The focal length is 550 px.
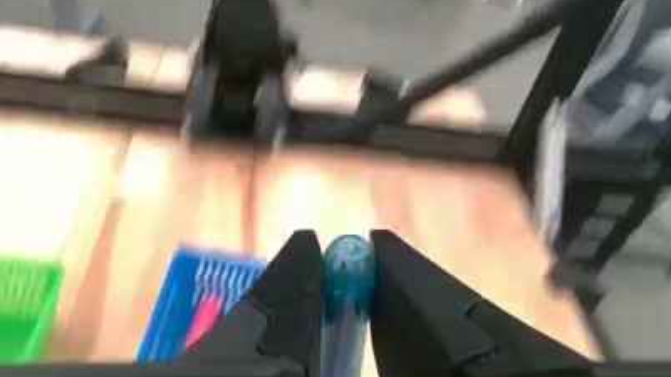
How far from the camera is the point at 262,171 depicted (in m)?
0.63

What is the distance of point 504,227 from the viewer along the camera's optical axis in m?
0.64

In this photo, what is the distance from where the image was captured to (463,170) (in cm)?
71.6

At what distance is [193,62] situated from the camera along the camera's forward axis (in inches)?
29.46

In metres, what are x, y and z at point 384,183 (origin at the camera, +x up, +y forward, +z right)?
(0.007, 0.659, 0.058)

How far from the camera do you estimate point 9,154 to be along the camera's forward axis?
0.56 metres

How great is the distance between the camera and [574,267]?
0.61 metres

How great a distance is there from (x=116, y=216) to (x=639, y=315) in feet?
4.88

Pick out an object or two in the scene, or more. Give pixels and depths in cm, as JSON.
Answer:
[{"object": "light blue marker", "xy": [344, 299], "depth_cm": 9.8}]

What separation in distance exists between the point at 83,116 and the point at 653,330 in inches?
59.73

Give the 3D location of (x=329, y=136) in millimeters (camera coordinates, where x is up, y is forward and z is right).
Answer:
(66, 682, -9)

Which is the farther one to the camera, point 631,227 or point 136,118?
point 631,227

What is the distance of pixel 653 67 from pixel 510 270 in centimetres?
123.7

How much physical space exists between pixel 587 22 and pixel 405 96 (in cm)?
20.6

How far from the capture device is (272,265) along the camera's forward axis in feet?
0.29

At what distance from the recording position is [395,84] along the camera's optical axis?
2.468ft

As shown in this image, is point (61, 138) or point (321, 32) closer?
point (61, 138)
